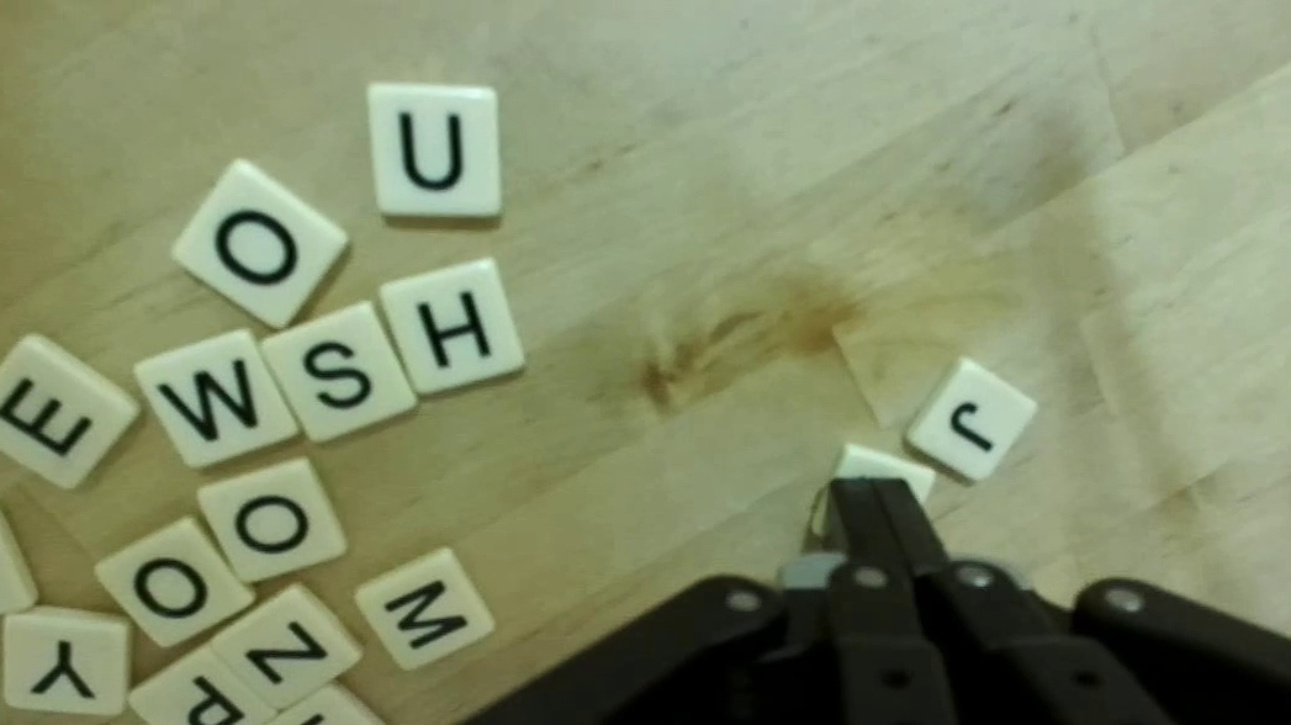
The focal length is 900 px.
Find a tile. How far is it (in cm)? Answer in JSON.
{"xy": [258, 244], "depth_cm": 13.7}
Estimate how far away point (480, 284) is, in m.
0.145
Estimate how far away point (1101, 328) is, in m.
0.171
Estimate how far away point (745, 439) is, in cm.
16.7
